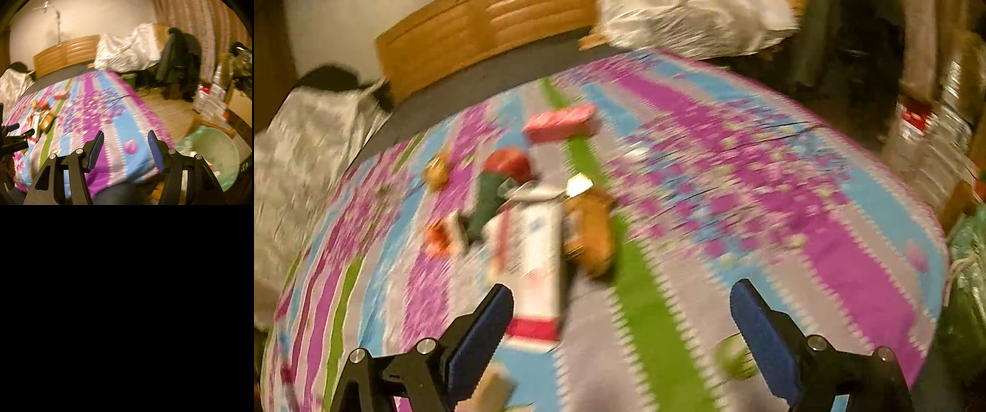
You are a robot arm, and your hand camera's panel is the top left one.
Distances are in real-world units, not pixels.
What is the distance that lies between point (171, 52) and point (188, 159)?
117.7cm

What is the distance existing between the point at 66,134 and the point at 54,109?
260 millimetres

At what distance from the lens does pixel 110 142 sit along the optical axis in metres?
0.272

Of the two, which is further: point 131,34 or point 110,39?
point 131,34

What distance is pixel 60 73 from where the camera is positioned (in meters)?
1.184

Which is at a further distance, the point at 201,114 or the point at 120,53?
the point at 120,53

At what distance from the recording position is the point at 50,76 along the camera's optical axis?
1.189 m

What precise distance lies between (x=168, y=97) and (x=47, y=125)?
1498mm

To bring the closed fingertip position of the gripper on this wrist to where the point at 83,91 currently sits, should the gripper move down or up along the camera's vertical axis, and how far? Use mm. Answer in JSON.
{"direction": "up", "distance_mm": 143}

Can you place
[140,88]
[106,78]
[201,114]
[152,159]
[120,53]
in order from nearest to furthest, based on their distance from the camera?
[152,159]
[106,78]
[201,114]
[120,53]
[140,88]

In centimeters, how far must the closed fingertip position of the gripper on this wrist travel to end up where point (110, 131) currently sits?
19.1

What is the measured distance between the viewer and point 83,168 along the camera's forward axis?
0.199 ft

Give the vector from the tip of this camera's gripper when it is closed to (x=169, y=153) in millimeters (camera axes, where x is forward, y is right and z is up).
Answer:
(-59, 37, -3)

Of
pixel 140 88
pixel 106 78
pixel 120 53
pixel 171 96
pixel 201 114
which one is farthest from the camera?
pixel 140 88

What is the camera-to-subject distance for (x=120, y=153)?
240 mm

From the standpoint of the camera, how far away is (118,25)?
1461 mm

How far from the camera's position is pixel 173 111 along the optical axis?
118.4 cm

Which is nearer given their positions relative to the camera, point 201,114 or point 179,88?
point 201,114

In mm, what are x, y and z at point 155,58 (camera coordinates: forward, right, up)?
(1196, 414, 698)

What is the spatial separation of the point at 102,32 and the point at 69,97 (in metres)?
1.712

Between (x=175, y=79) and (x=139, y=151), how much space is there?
3.691 feet

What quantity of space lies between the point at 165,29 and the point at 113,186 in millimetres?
2008

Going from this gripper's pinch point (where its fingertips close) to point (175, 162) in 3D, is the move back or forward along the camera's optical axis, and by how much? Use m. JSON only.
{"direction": "back", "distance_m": 0.070}

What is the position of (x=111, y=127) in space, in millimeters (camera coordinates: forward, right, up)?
(321, -48, -68)

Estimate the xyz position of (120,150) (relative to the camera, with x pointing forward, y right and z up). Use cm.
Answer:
(25.0, -1.4, -11.9)

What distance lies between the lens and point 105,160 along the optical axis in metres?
0.225

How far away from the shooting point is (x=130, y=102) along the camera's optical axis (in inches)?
17.05
